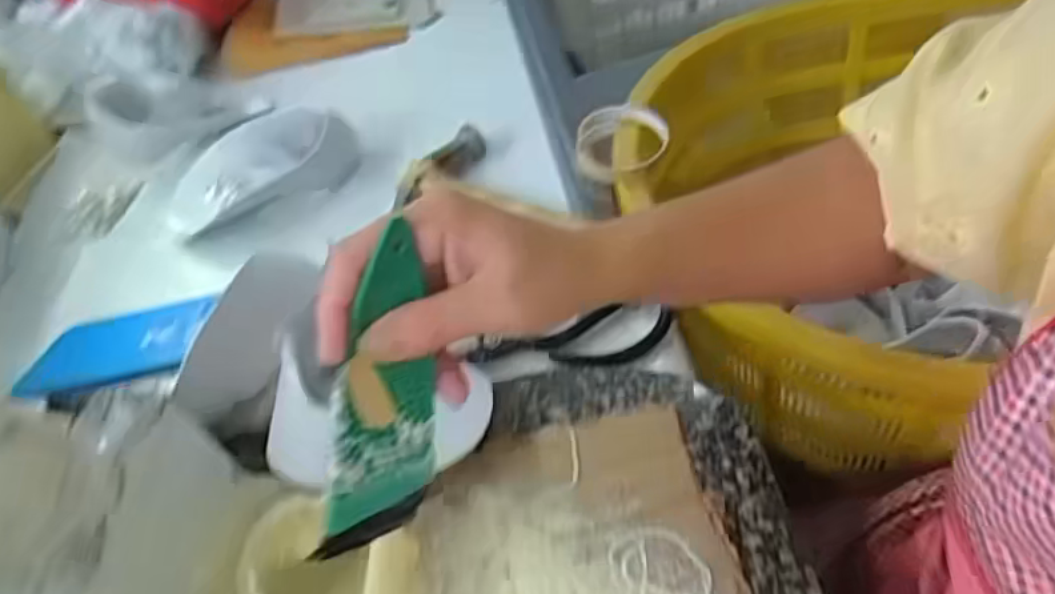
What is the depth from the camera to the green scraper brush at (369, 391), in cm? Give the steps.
Opposite edges: (399, 214), (347, 552)
Actual span across the line of sight ~ 13.0 cm
Span in pixels = sqrt((399 - 347)**2 + (552 - 214)**2) = 342 px
Focal length ~ 750 px
Distance = focal length * actual span / span in pixels = 750 * 13.0 / 342 = 28.5 cm
